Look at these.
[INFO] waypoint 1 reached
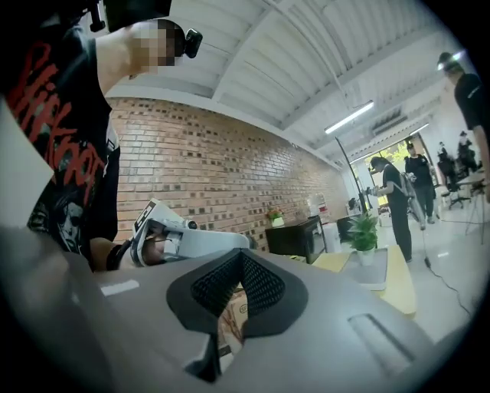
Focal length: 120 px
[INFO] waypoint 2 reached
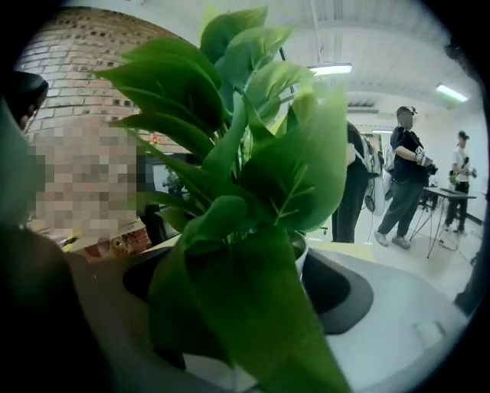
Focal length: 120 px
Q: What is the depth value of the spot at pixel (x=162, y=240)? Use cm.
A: 35.9 centimeters
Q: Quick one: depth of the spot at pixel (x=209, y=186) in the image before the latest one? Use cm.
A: 93.6 centimeters
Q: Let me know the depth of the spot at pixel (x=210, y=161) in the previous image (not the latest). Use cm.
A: 101.6 centimeters
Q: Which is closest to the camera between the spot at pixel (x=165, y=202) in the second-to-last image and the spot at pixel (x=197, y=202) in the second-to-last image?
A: the spot at pixel (x=165, y=202) in the second-to-last image
